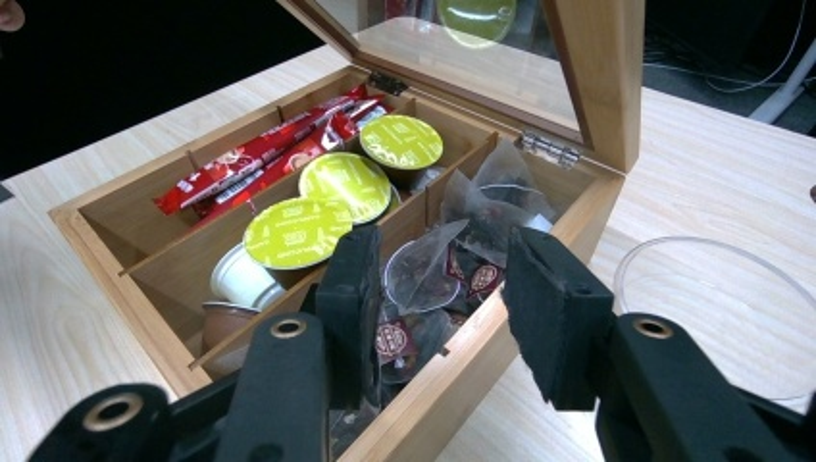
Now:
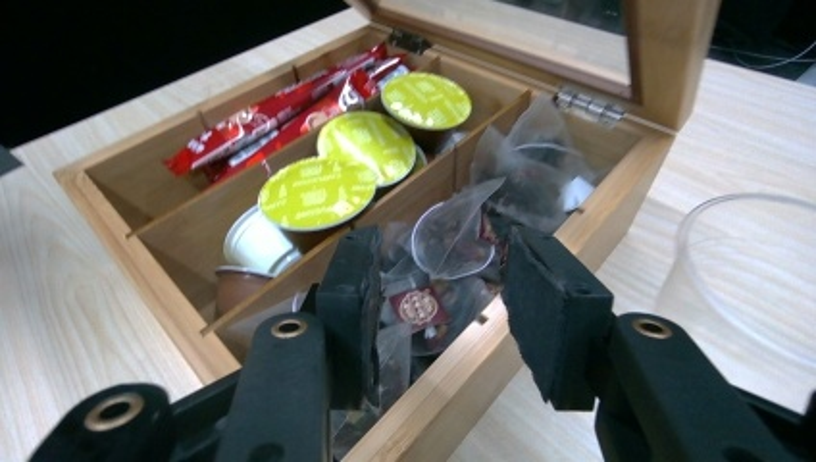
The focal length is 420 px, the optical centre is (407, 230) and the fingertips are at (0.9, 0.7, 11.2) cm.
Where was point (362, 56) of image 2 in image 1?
[343, 98]
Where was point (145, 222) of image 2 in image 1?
[136, 260]
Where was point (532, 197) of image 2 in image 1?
[495, 234]
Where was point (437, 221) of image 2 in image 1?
[408, 258]
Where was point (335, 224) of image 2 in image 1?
[314, 263]
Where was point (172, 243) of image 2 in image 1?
[162, 279]
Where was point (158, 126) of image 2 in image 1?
[149, 165]
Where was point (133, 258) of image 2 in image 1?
[125, 295]
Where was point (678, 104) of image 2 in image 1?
[623, 151]
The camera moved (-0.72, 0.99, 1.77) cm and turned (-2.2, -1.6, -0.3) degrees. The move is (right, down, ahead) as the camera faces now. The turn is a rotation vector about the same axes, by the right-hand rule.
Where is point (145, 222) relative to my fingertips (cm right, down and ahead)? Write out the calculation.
Same point in image 1: (136, 260)
Lens distortion: small, but the shift is too small to rely on once the turn is undone
Depth: about 24.8 cm
Right of the camera = (x - centre x) * depth / focal length = (145 - 407) * 24.8 / 420 = -15.5 cm
Down from the camera = (y - centre y) * depth / focal length = (222 - 230) * 24.8 / 420 = -0.5 cm
From the fingertips = (right, down, depth) - fingertips = (-15.5, -0.5, 24.8) - (0.9, 0.7, 11.2) = (-16.4, -1.2, 13.6) cm
Between the fingers? no
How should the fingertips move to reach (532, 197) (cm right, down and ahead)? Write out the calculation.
Same point in image 1: (495, 234)
Lens distortion: small
Without the rotation = (495, 234) rotated by (2.2, 1.6, 0.3) degrees = (507, 218)
Parallax in x = 507 - 532 = -25 px
Pixels from centre = 507 - 407 = 100 px
Depth = (focal length * move right - pixels from centre * move ahead) / parallax = (420 * (-0.72) - 100 * 1.77) / (-25) = (-302.4 - 177) / (-25) = -479.4 / (-25) = 19.2 cm
Right of the camera = (x - centre x) * depth / focal length = (532 - 407) * 19.2 / 420 = 5.7 cm
Down from the camera = (y - centre y) * depth / focal length = (197 - 230) * 19.2 / 420 = -1.5 cm
From the fingertips = (right, down, depth) - fingertips = (5.7, -1.5, 19.2) - (0.9, 0.7, 11.2) = (4.8, -2.2, 8.0) cm
Between the fingers? no
